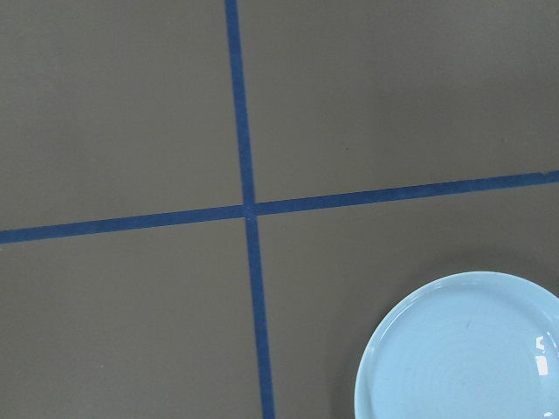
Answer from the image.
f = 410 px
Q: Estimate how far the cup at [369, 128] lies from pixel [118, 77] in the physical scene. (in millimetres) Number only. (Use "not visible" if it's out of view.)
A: not visible
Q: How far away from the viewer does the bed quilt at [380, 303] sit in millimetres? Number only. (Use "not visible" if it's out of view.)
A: not visible
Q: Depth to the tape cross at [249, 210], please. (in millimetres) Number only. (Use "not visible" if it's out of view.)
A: 307
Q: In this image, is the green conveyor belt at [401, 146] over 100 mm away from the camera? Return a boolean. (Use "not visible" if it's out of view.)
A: not visible
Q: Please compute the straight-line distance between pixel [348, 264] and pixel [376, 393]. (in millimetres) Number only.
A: 96
